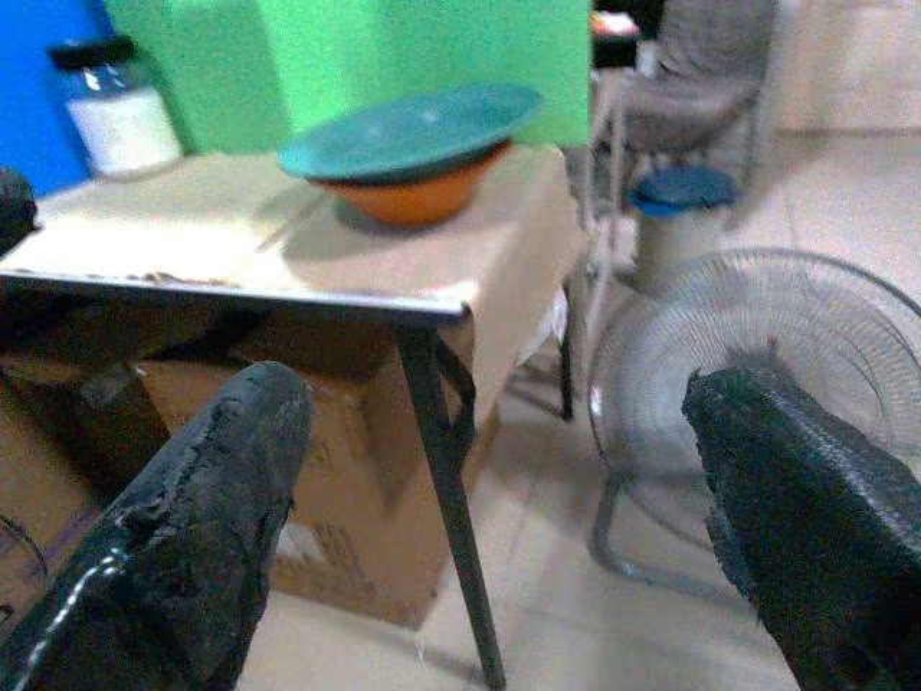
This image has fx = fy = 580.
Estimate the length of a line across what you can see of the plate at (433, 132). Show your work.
Real size ≈ 19.9 cm
Edges: (285, 169), (538, 106)
Size in the image = √((538 − 285)² + (169 − 106)²) = 261 px
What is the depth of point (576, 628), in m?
0.844
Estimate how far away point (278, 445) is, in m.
0.084
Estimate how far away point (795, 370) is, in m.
0.730
